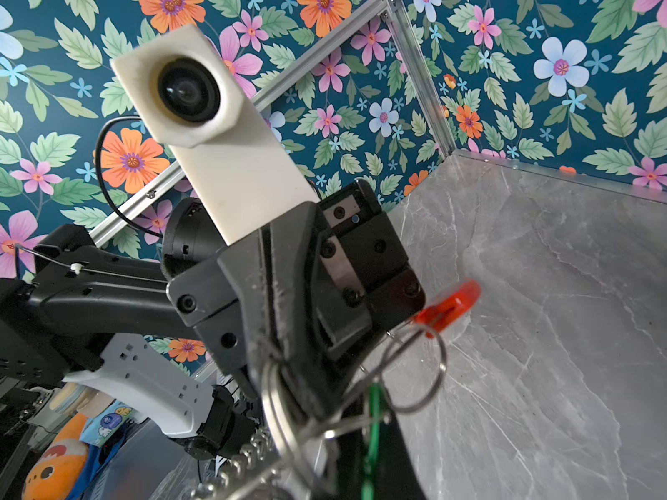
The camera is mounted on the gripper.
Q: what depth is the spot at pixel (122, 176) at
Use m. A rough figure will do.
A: Somewhere near 0.62m.
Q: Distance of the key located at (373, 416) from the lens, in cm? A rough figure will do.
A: The key located at (373, 416) sits about 8cm away.
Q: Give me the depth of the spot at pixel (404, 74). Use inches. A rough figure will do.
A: About 27in from the camera.
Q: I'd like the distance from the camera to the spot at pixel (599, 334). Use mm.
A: The depth is 321mm.
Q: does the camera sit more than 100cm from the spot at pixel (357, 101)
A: no
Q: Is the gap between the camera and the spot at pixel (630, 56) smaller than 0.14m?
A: no
